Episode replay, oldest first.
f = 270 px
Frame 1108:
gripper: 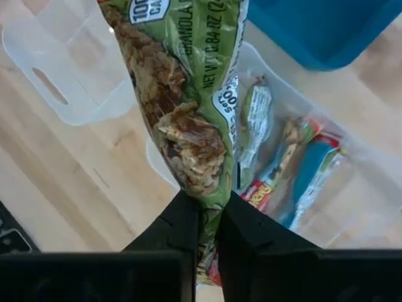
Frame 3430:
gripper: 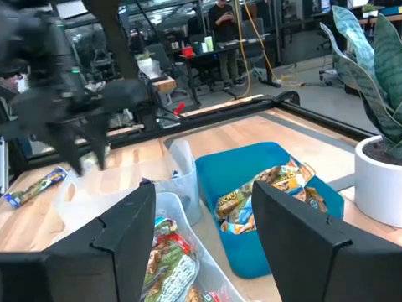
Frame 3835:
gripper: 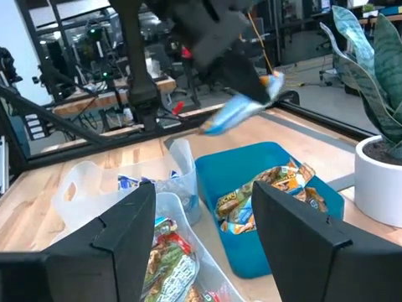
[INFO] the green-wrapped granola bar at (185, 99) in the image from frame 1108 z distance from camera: 76 millimeters
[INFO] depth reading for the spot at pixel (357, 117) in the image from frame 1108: 294 millimeters
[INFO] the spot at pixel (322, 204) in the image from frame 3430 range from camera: 295 millimeters
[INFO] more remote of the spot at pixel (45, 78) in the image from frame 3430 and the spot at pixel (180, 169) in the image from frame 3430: the spot at pixel (180, 169) in the image from frame 3430
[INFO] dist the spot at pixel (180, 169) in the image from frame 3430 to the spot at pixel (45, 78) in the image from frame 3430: 244 millimeters
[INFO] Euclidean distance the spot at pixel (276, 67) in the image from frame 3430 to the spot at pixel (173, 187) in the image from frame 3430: 4304 millimeters
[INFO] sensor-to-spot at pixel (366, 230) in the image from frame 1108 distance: 303 millimeters
